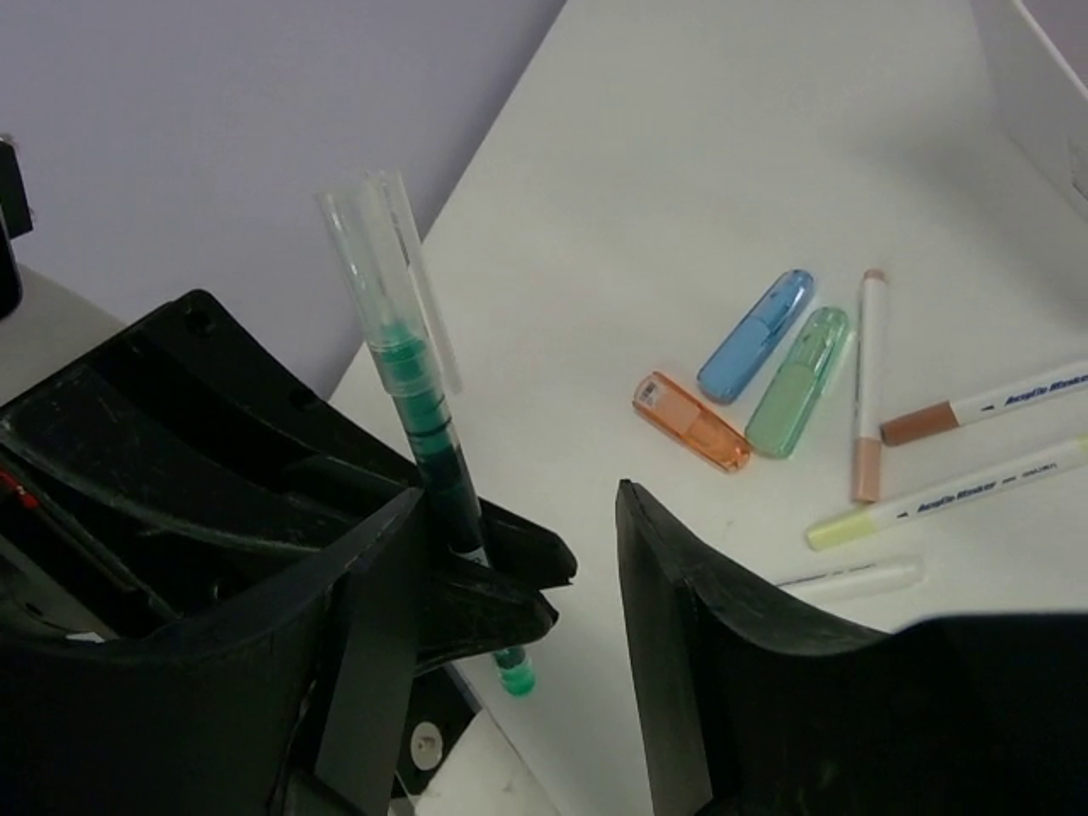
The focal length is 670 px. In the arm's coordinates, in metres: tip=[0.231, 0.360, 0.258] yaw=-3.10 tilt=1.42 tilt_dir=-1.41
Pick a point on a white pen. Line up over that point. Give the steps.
White pen: at (874, 284)
Where the gripper would land: (523, 499)
Gap right in the picture ≈ 0.053 m
Gap up in the picture ≈ 0.168 m
Picture right, in the arm's axes = (cos(yaw), sin(yaw)) = (cos(-3.10), sin(-3.10)) = (-0.999, -0.042)
Picture up, in the arm's axes = (-sin(yaw), cos(yaw)) = (0.042, -0.999)
Move = gap right × picture right + gap up × picture up = 0.053 × (-0.999, -0.042) + 0.168 × (0.042, -0.999) = (-0.046, -0.170) m
Goal = tip + move = (0.231, 0.360) + (-0.046, -0.170) = (0.185, 0.190) m
Distance to move = √((-0.046)² + (-0.170)²) = 0.176 m
Lined up before moving (within 0.02 m)? 0.176 ≥ 0.02, so no
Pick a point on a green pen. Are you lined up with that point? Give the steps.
Green pen: at (784, 412)
Where the gripper would land: (523, 499)
Gap right in the picture ≈ -0.005 m, ignoring height (the point only appears right of the landing spot because of the viewpoint)
Gap up in the picture ≈ 0.113 m
Picture right, in the arm's axes = (cos(yaw), sin(yaw)) = (cos(-3.10), sin(-3.10)) = (-0.999, -0.042)
Picture up, in the arm's axes = (-sin(yaw), cos(yaw)) = (0.042, -0.999)
Move = gap right × picture right + gap up × picture up = -0.005 × (-0.999, -0.042) + 0.113 × (0.042, -0.999) = (0.010, -0.113) m
Goal = tip + move = (0.231, 0.360) + (0.010, -0.113) = (0.241, 0.247) m
Distance to move = √(0.010² + (-0.113)²) = 0.113 m
Lined up (within 0.02 m)? 0.113 ≥ 0.02, so no
